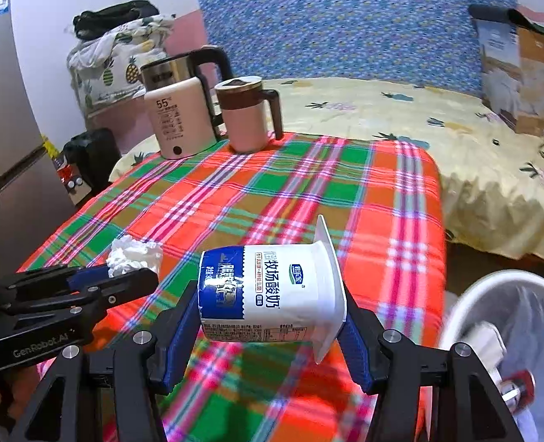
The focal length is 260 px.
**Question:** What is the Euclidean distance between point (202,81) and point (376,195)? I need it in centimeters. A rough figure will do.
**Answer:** About 40 centimetres, straight-line.

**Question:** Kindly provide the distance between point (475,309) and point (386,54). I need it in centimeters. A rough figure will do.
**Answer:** I'd say 139 centimetres.

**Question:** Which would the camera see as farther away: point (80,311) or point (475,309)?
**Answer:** Point (475,309), by depth.

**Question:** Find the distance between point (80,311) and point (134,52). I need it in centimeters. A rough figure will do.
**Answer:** About 125 centimetres apart.

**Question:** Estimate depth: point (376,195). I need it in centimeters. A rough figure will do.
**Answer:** 32 centimetres, roughly.

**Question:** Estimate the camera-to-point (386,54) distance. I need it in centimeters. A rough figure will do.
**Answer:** Close to 108 centimetres.

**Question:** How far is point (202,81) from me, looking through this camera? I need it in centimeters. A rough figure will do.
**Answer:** Roughly 46 centimetres from the viewpoint.

